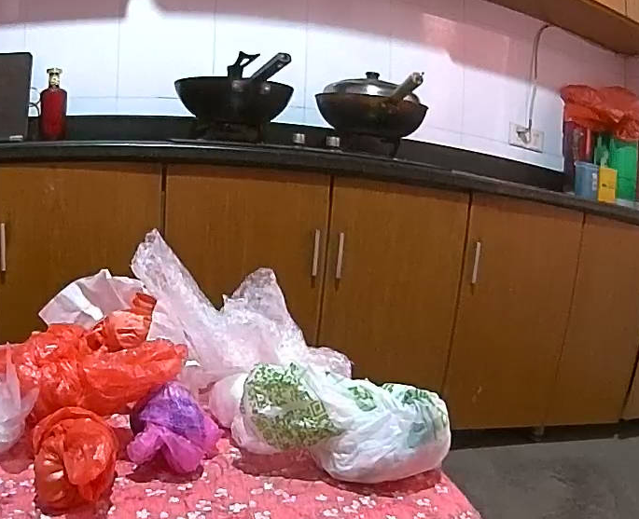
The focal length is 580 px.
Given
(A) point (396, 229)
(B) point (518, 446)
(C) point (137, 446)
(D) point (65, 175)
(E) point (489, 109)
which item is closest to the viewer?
(C) point (137, 446)

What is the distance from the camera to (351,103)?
1544 mm

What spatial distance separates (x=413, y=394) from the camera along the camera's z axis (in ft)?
1.45

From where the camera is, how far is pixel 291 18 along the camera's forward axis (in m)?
1.79

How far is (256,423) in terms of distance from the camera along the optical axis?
1.363 ft

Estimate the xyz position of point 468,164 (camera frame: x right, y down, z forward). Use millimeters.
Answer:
(550, -357, 2042)

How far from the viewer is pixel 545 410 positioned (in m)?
1.65

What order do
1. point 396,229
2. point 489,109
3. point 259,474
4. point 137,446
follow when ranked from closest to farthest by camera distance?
point 137,446 → point 259,474 → point 396,229 → point 489,109

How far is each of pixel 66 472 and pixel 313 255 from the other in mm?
1035

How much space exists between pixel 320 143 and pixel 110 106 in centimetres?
67.1

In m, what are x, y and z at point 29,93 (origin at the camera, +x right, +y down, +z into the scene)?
(-0.834, -0.543, 1.541)

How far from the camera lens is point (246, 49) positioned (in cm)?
175.9

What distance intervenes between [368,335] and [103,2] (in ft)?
4.20

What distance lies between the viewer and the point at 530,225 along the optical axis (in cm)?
151.3

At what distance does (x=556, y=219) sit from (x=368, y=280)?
1.990ft

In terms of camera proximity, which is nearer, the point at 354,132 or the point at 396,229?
the point at 396,229

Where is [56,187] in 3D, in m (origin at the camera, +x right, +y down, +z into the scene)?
(-0.547, -0.171, 1.133)

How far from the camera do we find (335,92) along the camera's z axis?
61.55 inches

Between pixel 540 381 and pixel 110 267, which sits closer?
pixel 110 267

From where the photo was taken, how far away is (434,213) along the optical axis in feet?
4.65

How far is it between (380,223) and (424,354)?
36.6 cm

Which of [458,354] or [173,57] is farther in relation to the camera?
[173,57]

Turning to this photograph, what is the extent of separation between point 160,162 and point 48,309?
0.69 m
